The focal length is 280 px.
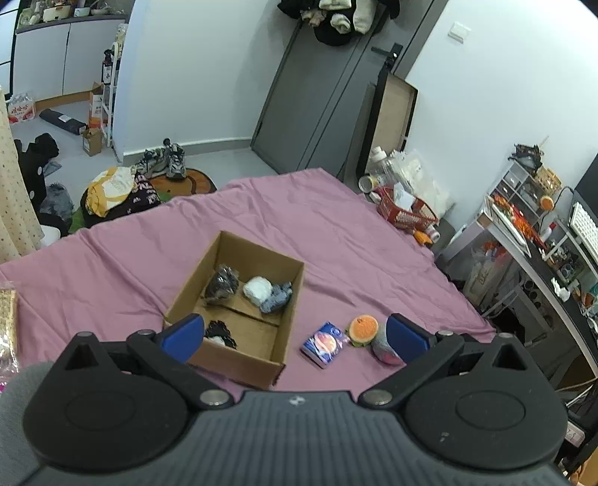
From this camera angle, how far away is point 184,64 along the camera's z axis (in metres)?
1.084

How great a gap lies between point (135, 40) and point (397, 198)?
4.370 feet

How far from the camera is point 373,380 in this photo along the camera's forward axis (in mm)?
429

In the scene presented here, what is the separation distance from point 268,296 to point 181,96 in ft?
4.229

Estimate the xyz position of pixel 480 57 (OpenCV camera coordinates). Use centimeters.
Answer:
(77.3, -80.8, 75.8)

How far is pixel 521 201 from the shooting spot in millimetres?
768

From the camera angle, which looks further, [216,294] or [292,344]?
[292,344]

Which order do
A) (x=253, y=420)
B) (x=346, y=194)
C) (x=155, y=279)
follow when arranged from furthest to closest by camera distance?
(x=346, y=194) > (x=155, y=279) > (x=253, y=420)

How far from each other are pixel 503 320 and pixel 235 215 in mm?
1146

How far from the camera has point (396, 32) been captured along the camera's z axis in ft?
3.138

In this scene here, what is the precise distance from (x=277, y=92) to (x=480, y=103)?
1196 mm

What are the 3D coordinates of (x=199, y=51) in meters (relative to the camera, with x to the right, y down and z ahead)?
(-0.489, -0.995, 1.073)

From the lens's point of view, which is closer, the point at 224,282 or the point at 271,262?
the point at 224,282

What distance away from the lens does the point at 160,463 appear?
0.036 metres

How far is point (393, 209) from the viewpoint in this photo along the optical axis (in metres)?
0.821

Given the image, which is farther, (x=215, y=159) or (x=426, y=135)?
(x=215, y=159)

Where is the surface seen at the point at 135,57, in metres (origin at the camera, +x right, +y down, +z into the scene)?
(-0.734, -0.875, 0.878)

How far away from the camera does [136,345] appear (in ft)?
0.257

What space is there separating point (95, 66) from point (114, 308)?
7.429ft

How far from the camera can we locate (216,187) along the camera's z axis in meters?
1.413

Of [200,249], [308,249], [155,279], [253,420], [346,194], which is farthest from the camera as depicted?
[346,194]

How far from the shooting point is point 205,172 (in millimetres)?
1459

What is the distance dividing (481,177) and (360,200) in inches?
24.29
